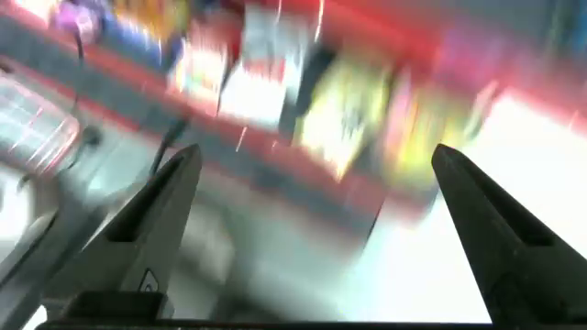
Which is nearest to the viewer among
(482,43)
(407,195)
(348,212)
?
(482,43)

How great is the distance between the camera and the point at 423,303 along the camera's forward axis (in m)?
1.022

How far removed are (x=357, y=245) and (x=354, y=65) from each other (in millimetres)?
606

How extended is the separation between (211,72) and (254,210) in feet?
1.781

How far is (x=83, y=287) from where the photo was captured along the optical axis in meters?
0.067

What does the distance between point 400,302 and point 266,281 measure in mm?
455

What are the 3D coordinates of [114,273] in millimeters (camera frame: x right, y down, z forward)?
(-42, 25, 70)

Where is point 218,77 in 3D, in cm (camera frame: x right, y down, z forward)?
(-16.7, -19.8, 66.3)

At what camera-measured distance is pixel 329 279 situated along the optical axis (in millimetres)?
1016

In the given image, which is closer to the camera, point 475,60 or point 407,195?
point 475,60

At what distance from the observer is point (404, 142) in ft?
1.943

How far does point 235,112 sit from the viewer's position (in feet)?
2.188

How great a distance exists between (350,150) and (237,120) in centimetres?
26.0

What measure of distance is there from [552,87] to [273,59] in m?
0.515

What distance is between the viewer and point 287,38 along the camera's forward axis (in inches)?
26.36

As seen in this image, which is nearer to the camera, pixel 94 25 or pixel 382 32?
pixel 382 32

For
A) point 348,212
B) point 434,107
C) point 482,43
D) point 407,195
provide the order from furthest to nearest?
point 348,212 → point 407,195 → point 434,107 → point 482,43

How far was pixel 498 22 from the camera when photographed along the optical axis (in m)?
0.250

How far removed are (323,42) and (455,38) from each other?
0.509m

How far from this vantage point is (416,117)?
543 mm

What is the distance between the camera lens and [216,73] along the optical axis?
2.169 feet

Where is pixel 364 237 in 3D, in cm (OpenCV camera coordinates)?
(24.0, 24.3, 104.5)

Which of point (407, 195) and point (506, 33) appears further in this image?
point (407, 195)
